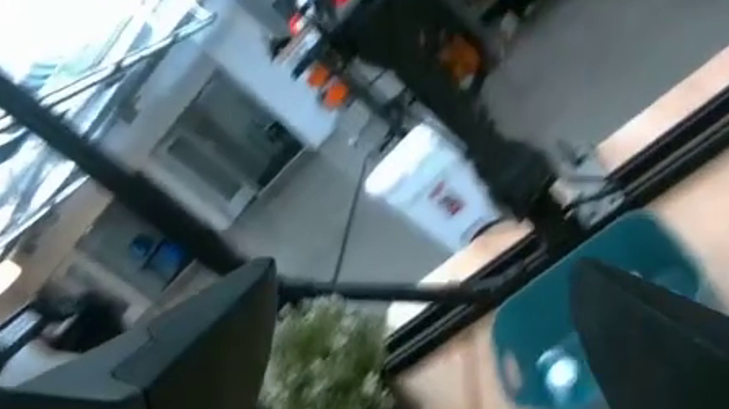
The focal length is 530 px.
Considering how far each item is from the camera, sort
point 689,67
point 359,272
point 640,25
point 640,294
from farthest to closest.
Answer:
1. point 359,272
2. point 640,25
3. point 689,67
4. point 640,294

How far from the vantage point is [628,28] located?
9.499 feet

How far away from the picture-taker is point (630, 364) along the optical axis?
85 millimetres

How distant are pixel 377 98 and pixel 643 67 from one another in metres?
1.315

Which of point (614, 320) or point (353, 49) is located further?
point (353, 49)

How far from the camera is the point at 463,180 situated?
2412 millimetres

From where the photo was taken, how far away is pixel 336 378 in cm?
60.2

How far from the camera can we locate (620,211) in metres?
0.629

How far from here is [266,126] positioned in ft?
17.281

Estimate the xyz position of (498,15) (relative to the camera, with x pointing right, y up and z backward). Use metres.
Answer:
(1.092, 1.547, -4.237)

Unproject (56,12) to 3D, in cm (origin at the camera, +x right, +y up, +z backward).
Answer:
(-225.6, 140.8, -380.5)

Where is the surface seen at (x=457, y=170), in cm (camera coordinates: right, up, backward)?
(42.3, 15.7, -239.3)

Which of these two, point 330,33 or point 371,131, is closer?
point 330,33

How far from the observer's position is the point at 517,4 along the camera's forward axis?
4.261 meters

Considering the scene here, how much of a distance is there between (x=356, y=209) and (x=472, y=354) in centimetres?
353.8

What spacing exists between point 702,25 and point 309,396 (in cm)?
258.6

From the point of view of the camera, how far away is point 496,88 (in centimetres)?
391.5

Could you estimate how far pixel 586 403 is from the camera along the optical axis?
0.446m

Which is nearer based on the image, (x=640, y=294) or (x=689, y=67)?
(x=640, y=294)

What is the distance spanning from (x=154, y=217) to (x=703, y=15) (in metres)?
2.660

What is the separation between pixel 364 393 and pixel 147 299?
203.68 inches

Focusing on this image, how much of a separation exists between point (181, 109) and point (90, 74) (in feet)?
3.021

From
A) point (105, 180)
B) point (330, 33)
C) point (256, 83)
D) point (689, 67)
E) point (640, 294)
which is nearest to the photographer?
point (640, 294)
